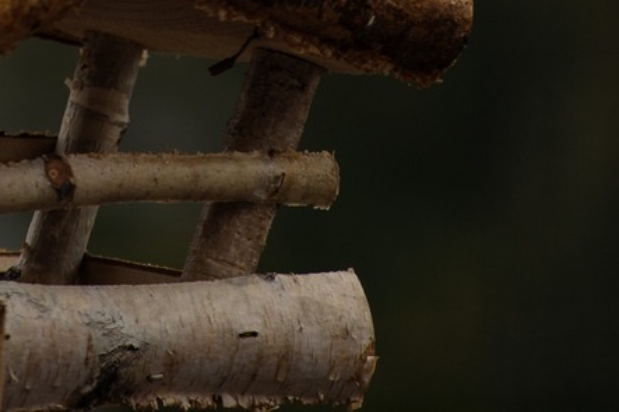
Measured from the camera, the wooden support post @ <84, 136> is 739 mm away.
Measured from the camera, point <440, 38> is 683 mm away.
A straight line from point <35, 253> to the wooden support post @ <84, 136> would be 53 mm long.
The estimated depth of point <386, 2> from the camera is 665 mm.
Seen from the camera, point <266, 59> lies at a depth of 719 mm.
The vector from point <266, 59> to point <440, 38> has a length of 67 mm.
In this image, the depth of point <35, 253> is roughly 760 mm.
